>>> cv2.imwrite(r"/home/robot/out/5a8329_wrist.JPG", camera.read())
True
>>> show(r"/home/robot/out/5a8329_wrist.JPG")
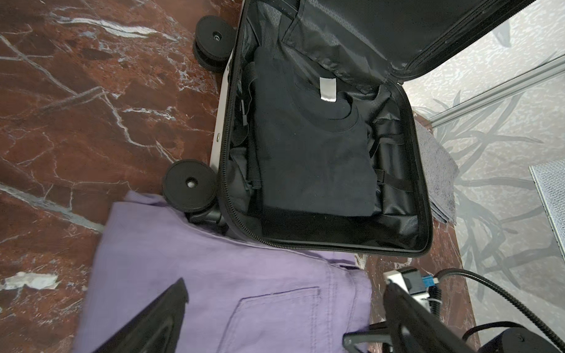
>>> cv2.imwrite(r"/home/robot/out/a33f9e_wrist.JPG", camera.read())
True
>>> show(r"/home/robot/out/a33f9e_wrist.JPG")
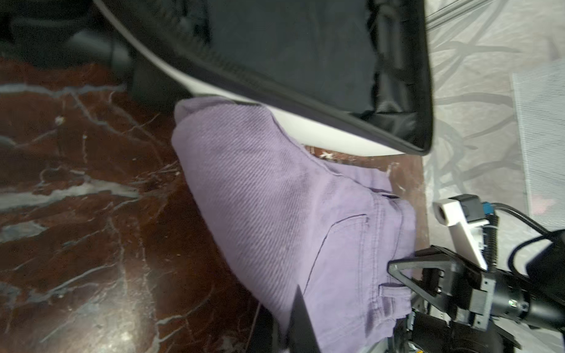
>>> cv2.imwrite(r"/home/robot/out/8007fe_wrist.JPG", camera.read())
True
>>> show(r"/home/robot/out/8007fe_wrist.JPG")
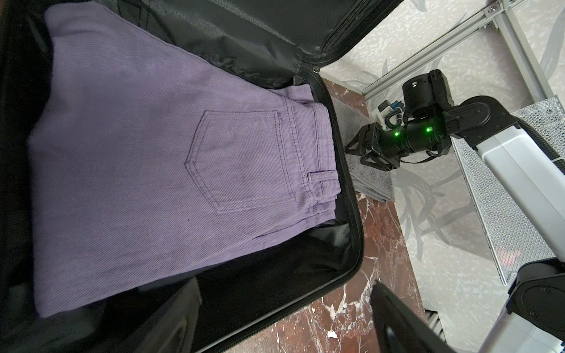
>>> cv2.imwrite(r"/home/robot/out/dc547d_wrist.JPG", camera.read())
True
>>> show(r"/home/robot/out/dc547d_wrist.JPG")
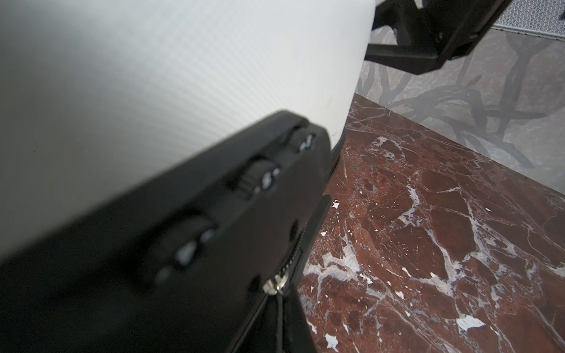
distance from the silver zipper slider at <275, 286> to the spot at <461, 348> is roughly 20.2cm
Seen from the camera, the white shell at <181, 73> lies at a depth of 4.0cm.
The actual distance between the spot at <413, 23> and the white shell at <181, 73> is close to 20.0cm.
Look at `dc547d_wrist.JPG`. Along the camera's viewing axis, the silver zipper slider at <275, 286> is 7.8cm out.
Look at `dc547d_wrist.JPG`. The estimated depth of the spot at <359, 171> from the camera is 33.7cm.
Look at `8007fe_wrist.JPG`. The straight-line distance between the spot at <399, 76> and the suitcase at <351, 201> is 57.9cm.
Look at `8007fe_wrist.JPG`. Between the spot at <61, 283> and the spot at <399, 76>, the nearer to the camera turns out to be the spot at <61, 283>.
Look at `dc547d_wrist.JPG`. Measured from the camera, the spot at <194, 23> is 4.0cm away.
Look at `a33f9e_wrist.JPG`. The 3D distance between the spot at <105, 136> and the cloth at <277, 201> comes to 12.4cm.
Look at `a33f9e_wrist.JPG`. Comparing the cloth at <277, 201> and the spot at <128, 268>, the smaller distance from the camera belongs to the cloth at <277, 201>.
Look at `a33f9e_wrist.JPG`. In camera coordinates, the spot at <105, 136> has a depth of 13.7cm.
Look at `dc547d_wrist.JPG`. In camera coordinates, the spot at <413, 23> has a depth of 16.5cm.
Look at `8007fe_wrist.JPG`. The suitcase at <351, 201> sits 34.2cm from the camera.
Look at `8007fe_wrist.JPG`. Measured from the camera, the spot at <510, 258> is 44.3cm away.
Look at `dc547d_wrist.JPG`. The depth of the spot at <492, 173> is 39.9cm.
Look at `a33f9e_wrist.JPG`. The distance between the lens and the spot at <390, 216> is 30.1cm.
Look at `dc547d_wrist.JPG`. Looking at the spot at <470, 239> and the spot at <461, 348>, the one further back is the spot at <470, 239>.
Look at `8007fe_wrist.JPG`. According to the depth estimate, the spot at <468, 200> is 58.6cm from the camera.
